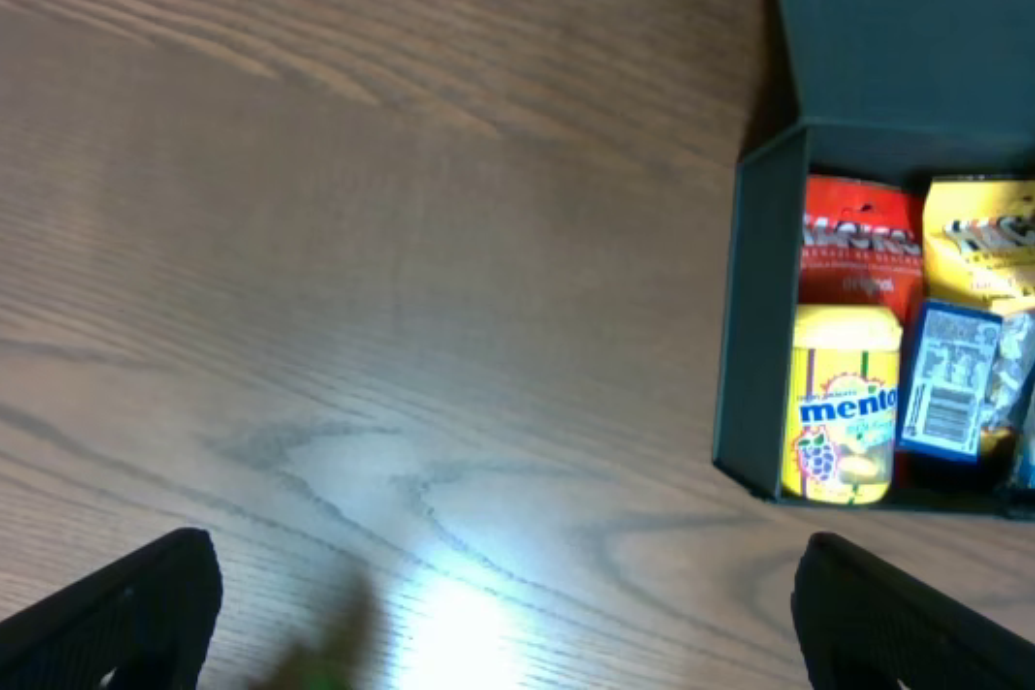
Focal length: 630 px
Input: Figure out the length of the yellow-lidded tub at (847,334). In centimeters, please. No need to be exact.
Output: about 9cm
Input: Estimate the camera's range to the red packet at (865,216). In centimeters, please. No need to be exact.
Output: about 34cm
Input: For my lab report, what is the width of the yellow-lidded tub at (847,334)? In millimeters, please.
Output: about 48mm
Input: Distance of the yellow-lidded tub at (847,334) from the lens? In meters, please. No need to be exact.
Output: about 0.29m
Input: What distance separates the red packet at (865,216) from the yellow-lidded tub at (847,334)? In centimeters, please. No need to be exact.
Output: about 10cm
